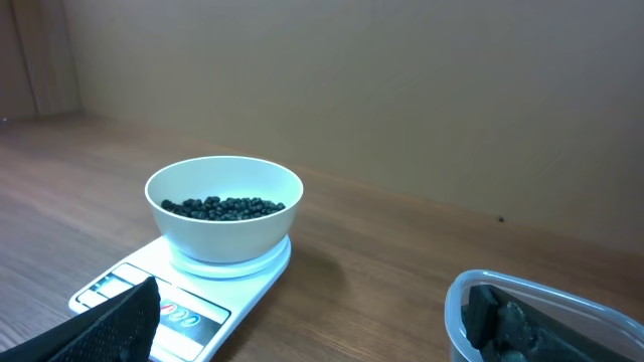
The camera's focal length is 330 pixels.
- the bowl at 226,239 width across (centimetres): 13.3
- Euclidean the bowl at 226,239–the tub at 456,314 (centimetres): 20.6
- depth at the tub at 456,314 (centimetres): 26.0
